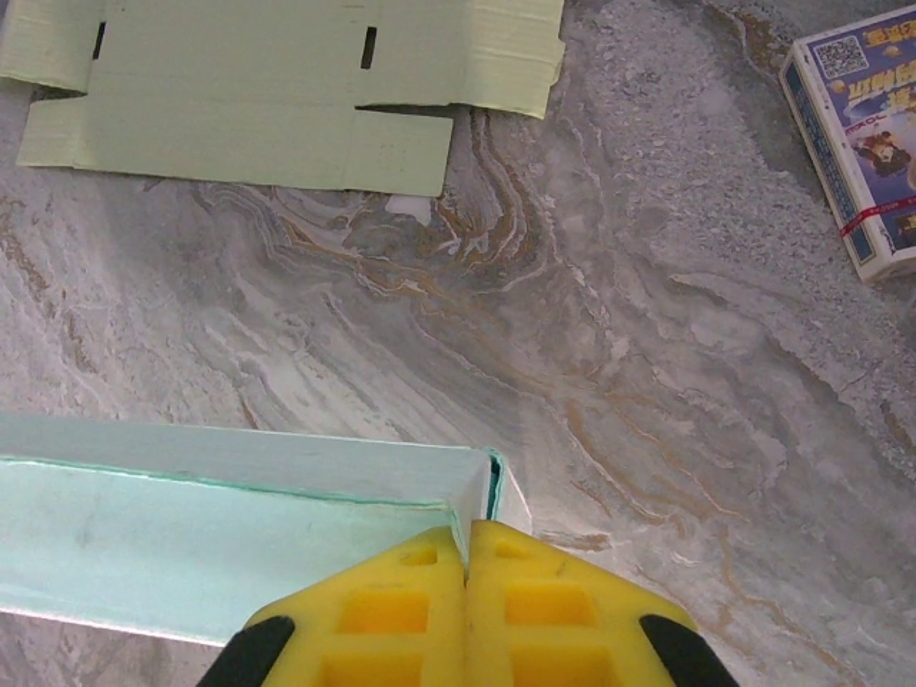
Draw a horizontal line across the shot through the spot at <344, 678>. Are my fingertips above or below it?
Above.

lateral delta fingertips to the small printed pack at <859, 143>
Right 13.4cm.

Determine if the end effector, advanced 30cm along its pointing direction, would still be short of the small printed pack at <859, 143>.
No.

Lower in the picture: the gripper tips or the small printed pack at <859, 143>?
The gripper tips.

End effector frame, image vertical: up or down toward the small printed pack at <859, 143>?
Up.

